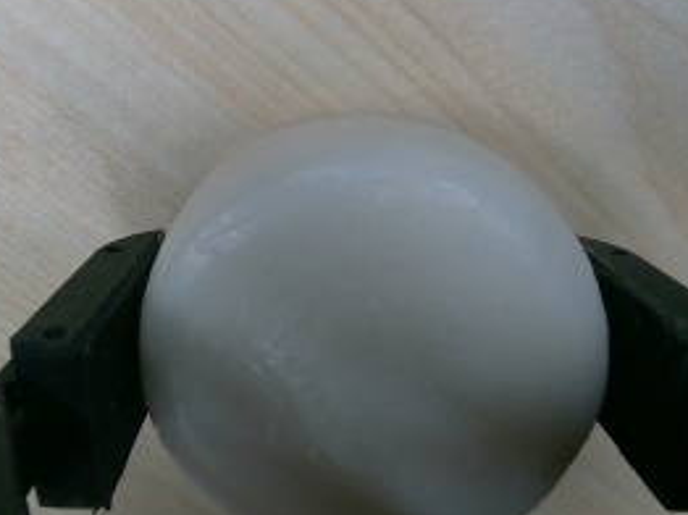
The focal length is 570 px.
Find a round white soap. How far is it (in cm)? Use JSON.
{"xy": [374, 340], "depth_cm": 6.8}
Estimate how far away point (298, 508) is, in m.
0.073
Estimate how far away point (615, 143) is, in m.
0.099
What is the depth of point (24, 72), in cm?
9.9
